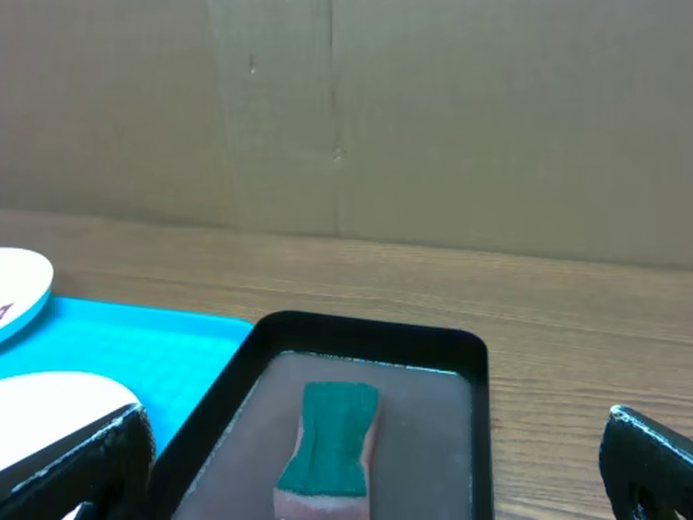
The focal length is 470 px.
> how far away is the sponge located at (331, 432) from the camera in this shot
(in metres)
Approx. 0.30 m.
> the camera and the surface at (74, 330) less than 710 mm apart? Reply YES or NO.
YES.
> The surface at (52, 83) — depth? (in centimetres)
Approx. 68 cm.
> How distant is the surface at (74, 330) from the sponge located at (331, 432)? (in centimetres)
Approx. 30 cm.
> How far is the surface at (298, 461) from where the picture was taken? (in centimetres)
Approx. 28 cm.
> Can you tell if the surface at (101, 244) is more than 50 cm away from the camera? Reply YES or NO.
YES.
